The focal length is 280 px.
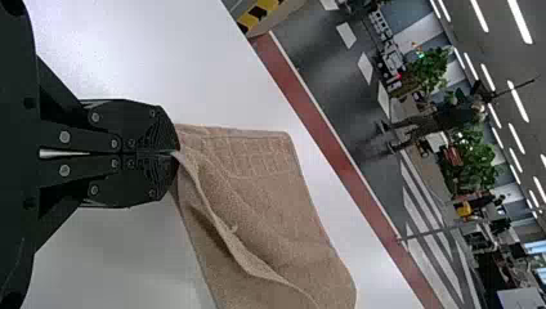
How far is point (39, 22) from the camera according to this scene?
0.237 metres

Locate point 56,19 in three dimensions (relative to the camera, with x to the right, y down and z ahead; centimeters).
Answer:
(-19.6, -12.0, 24.9)

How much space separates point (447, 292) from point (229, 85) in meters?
5.087

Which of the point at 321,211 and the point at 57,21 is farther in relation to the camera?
the point at 321,211

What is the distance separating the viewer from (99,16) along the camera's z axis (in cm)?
28.6

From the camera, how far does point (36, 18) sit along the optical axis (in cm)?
23.6

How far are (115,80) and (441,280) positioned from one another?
5101mm

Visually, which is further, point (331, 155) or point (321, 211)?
point (331, 155)

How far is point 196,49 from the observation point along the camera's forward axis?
15.26 inches

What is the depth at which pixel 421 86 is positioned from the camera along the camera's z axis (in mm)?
7926

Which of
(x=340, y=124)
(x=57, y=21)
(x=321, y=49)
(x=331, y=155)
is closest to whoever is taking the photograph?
(x=57, y=21)

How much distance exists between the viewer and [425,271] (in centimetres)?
372.6

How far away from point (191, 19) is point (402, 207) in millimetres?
4395

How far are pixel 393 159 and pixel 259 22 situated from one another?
388.3 cm

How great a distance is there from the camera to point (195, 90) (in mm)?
353

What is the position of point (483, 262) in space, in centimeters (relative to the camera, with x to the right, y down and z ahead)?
(497.5, 257.4, 652.6)

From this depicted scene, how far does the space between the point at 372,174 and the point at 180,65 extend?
3.637 meters

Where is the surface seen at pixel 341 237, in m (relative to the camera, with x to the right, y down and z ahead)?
(0.121, 0.149, 0.492)

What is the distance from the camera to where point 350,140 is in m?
3.547

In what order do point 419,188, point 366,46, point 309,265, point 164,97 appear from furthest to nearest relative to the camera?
1. point 366,46
2. point 419,188
3. point 309,265
4. point 164,97

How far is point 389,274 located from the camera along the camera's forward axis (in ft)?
1.907

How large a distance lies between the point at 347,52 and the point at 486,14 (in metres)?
3.139

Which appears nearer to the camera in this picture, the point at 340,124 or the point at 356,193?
the point at 356,193
